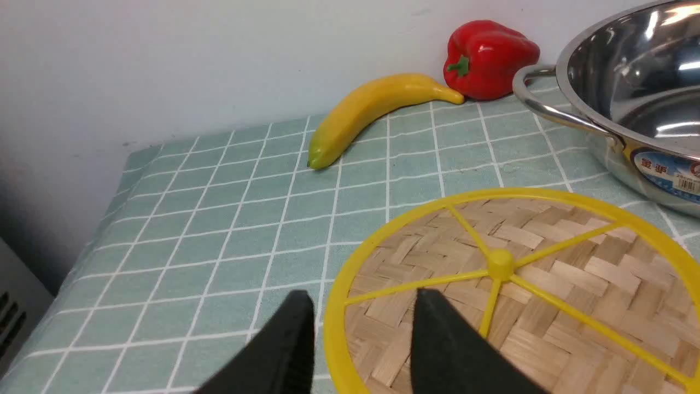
The surface at x=437, y=86 is at a depth of 51.7 cm.
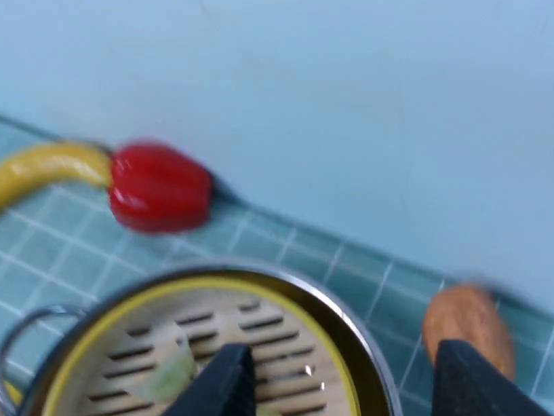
The surface at x=100, y=248 is at a depth of 60.0 cm.
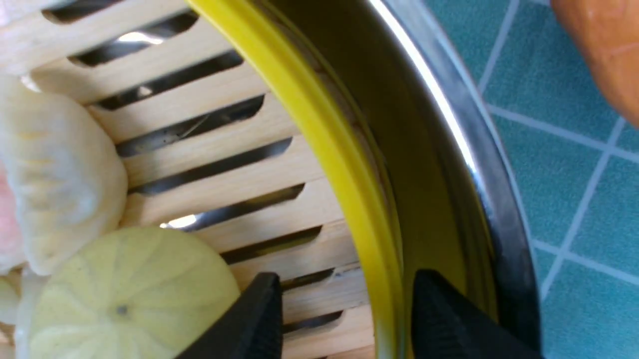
The surface at x=530, y=147 is at a depth of 15.8 cm.
